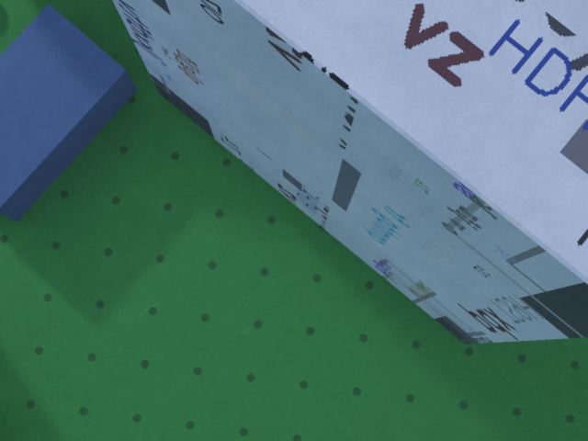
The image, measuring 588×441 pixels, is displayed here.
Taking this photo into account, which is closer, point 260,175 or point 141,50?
point 141,50

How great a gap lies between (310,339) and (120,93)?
12.8cm

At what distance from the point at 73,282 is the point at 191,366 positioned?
0.198 ft

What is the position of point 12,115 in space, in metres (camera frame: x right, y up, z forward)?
(-0.111, 0.041, 0.386)

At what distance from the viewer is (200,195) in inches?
16.24

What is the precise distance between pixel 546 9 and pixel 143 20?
0.137 m

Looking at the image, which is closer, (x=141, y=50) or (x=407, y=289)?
(x=141, y=50)

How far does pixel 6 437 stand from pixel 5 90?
140mm

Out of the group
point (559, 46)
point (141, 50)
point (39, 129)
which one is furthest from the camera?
point (39, 129)

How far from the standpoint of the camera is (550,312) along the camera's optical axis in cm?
24.3

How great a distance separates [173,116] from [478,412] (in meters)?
0.177

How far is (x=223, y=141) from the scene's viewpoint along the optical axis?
0.400 meters

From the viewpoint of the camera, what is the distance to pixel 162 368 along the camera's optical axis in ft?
1.321

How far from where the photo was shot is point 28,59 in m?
0.389

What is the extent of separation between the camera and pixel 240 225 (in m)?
0.411

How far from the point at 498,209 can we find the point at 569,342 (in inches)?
8.84

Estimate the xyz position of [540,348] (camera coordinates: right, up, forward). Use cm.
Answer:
(10.2, -5.3, 40.4)

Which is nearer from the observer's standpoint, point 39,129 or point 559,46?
point 559,46

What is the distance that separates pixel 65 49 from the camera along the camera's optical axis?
39.0 centimetres

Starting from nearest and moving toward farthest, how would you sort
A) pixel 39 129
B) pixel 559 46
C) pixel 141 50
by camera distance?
pixel 559 46 → pixel 141 50 → pixel 39 129

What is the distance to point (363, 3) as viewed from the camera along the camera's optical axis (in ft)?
0.670

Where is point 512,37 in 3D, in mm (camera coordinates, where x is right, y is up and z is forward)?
(45, 38, 203)

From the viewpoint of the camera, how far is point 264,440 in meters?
0.399
